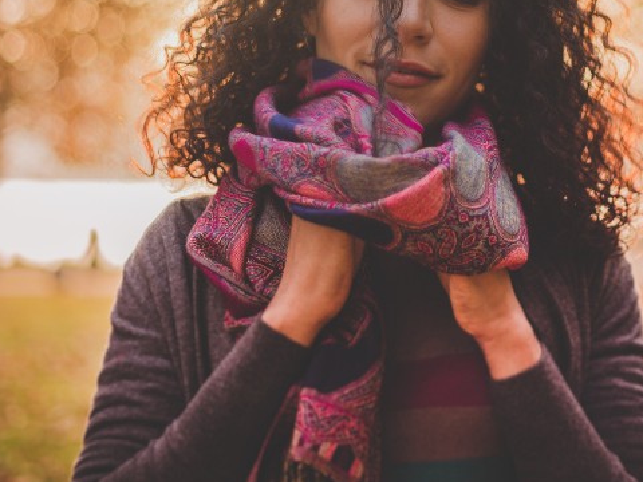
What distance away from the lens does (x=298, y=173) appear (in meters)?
1.58

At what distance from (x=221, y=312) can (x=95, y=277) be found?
20847 millimetres

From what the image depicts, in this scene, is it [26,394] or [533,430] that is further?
[26,394]

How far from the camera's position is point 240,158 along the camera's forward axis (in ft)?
5.60

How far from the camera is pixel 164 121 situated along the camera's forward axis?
2.14 m

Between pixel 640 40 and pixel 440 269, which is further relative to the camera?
pixel 640 40

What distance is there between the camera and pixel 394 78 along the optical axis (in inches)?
67.5

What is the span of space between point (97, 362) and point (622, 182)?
32.8 ft

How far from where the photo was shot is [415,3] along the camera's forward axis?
1.68m

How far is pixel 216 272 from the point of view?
1.73m

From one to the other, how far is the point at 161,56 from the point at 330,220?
0.88 m

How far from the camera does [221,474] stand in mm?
1611

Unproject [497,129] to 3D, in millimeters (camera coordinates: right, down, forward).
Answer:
(403, -256, 2017)

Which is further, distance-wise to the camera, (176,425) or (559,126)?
(559,126)

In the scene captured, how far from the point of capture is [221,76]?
1985 mm

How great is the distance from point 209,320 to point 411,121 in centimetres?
56

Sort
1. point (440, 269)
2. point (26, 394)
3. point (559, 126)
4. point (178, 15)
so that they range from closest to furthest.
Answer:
point (440, 269)
point (559, 126)
point (178, 15)
point (26, 394)

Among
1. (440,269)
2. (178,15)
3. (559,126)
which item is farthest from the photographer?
(178,15)

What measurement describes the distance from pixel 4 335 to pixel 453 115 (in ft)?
39.4

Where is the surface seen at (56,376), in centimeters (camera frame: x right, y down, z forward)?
(-293, 151, 1029)

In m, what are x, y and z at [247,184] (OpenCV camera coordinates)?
(-0.14, -0.11, 1.77)

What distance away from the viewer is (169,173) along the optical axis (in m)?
2.07

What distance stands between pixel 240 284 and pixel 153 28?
17.0 metres
